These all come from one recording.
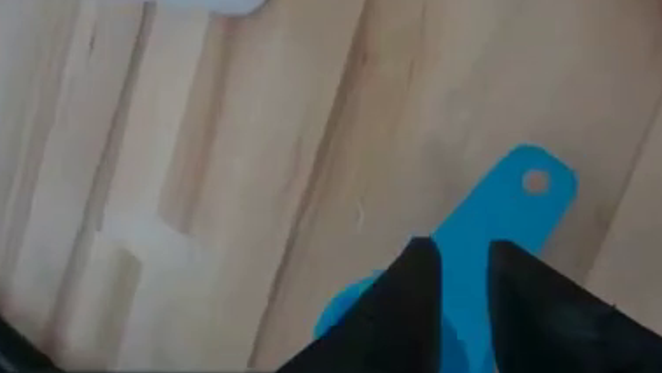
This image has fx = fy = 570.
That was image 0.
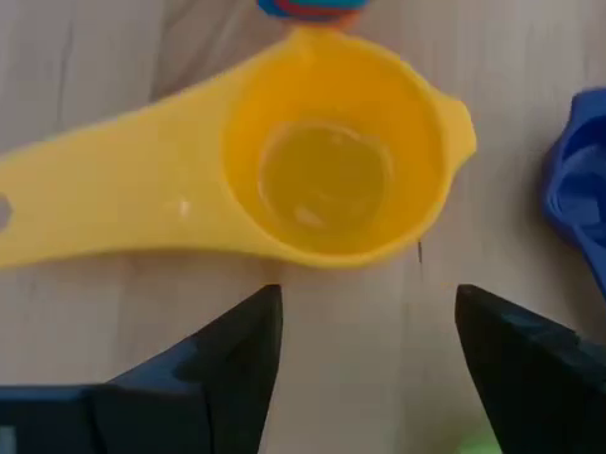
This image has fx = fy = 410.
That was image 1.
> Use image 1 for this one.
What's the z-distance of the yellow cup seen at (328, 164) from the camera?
14.1 cm.
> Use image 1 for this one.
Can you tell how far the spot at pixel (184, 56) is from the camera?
15.0 cm.
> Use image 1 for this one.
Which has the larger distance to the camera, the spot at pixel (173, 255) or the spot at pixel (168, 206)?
The spot at pixel (173, 255).
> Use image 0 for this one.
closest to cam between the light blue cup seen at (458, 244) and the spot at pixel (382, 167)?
The light blue cup seen at (458, 244).
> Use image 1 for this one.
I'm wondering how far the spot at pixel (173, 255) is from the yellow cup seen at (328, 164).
6.0 cm.
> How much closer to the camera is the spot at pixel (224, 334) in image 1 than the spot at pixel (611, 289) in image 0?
13.0 cm.
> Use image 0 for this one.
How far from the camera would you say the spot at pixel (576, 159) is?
21.1 cm.
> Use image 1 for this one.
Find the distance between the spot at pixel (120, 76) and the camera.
14.7 cm.
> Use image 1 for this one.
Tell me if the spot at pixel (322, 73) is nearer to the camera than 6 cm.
No.
